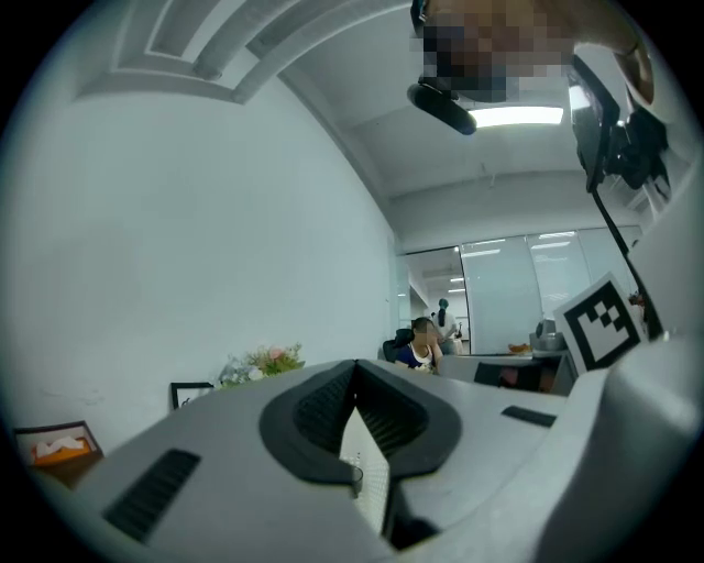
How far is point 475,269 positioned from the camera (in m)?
1.956

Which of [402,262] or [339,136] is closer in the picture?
[339,136]

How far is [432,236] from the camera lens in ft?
7.304

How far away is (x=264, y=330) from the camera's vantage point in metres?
0.492

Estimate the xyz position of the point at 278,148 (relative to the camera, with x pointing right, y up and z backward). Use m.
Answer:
(-0.321, 0.576, -0.568)

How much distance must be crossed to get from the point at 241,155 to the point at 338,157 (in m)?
0.814

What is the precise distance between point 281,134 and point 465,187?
258.9cm

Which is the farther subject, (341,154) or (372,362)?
(341,154)

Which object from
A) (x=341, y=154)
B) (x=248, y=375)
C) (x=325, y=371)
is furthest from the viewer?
(x=341, y=154)

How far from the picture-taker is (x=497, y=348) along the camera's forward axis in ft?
5.479

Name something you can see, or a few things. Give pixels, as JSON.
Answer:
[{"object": "basket", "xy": [372, 484]}]

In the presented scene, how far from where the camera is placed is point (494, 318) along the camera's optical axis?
175.1 centimetres

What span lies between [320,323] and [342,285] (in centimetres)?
28.0

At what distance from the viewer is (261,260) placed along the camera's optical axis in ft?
1.659

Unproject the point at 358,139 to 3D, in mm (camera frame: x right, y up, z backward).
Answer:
(56, 1626, -1542)

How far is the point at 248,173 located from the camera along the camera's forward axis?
45.4 centimetres

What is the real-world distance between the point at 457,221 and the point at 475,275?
0.810m

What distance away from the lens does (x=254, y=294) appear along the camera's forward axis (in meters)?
0.476
